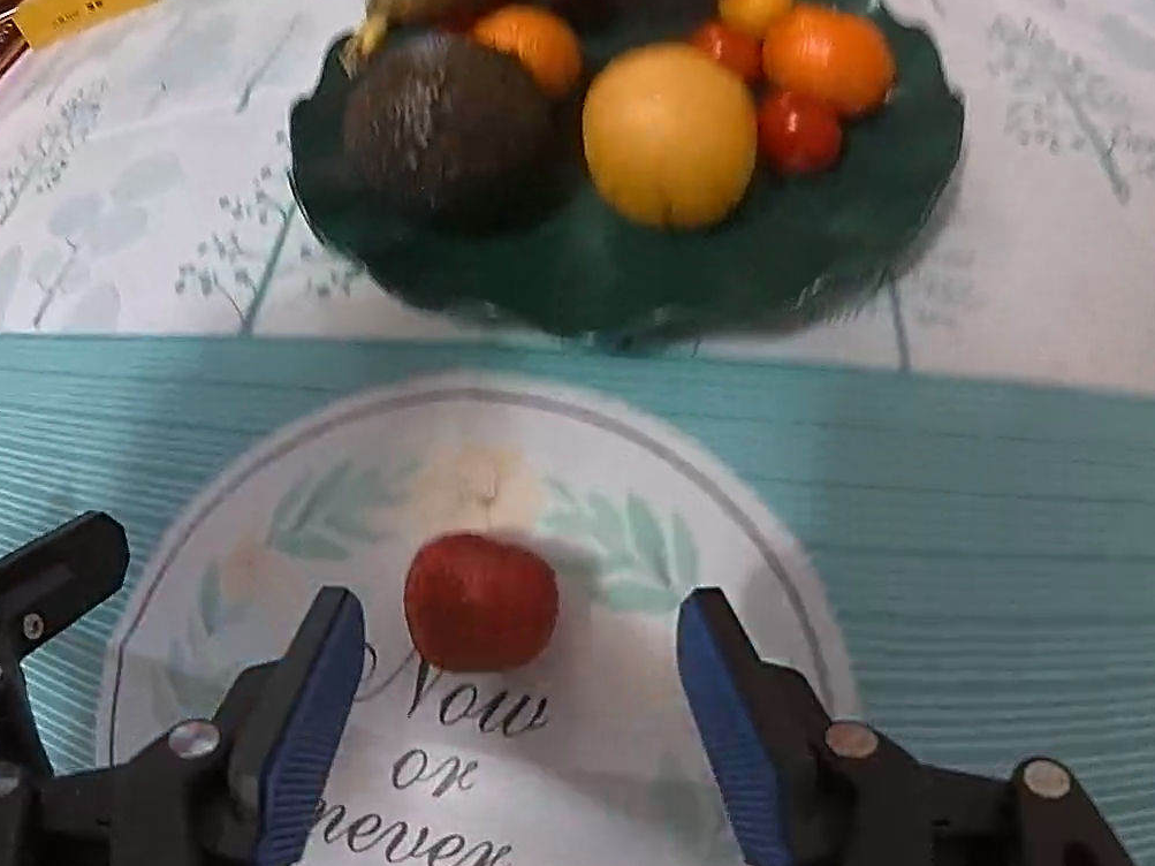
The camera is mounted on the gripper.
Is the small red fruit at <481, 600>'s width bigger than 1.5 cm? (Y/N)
Y

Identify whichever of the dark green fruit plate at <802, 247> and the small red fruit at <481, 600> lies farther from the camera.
That's the dark green fruit plate.

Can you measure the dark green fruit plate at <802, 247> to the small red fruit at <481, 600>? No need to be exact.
My estimate is 13 cm.

